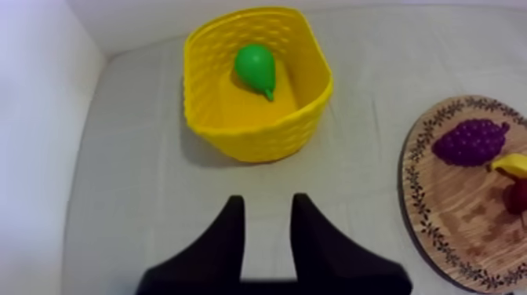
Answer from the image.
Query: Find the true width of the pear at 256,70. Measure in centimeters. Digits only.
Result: 6.7
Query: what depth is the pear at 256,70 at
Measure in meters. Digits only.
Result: 0.469
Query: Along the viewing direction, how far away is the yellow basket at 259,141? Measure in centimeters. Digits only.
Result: 37.7
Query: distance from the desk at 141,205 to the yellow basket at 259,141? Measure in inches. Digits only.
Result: 9.0
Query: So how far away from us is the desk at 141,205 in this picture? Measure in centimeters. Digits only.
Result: 45.4
